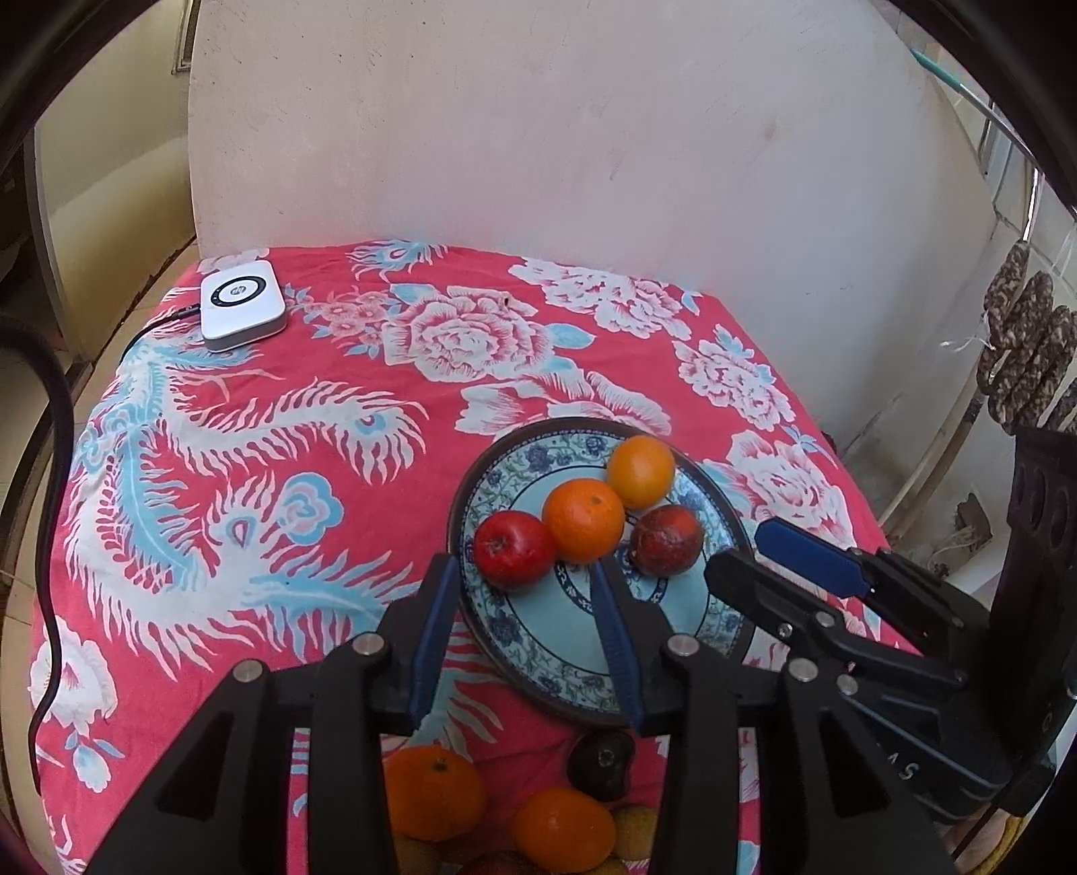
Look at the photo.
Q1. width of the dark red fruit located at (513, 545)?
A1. 0.029 m

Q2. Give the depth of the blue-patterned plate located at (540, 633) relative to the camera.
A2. 0.149 m

